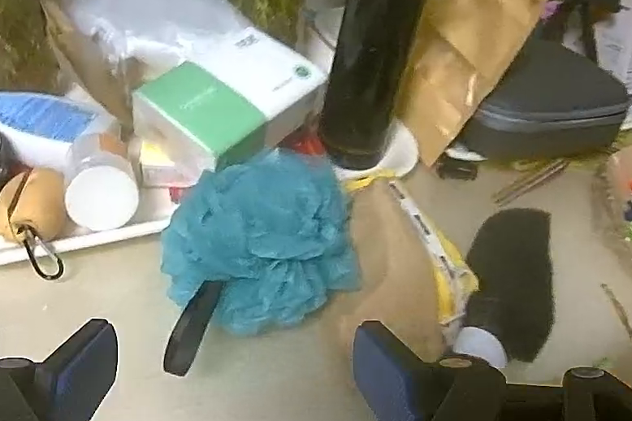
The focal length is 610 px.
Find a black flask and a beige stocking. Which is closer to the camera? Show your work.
Black flask: pixel (376, 28), depth ≈ 44.6 cm
Beige stocking: pixel (392, 271), depth ≈ 37.9 cm
Depths: 37.9 < 44.6
Closer to the camera: beige stocking
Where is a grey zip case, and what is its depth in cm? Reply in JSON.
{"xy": [543, 105], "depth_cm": 50.4}
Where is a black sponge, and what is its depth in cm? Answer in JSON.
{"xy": [518, 279], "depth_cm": 39.8}
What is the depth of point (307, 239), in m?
0.359
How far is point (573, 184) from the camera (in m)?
0.552
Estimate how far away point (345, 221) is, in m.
0.388
